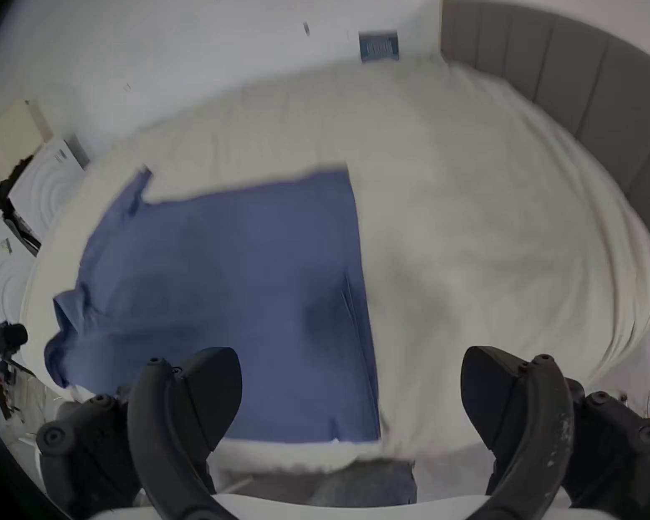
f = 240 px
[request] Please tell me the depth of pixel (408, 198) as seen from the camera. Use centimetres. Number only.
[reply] 30.3
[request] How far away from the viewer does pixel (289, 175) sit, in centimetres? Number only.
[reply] 36.7
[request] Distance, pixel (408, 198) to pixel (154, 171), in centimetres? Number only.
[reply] 62.6
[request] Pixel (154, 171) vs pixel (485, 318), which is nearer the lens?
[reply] pixel (485, 318)
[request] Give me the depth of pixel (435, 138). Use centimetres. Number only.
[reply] 35.2
